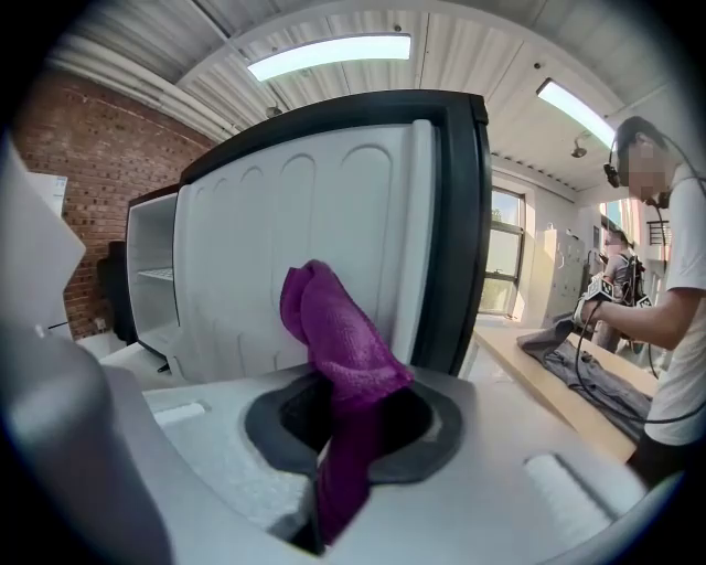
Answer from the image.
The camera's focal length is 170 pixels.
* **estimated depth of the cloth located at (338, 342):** 8.6 cm
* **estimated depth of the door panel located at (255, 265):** 14.0 cm
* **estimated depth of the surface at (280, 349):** 14.0 cm
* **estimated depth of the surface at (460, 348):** 9.5 cm
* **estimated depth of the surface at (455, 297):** 9.1 cm
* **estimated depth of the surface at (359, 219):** 10.5 cm
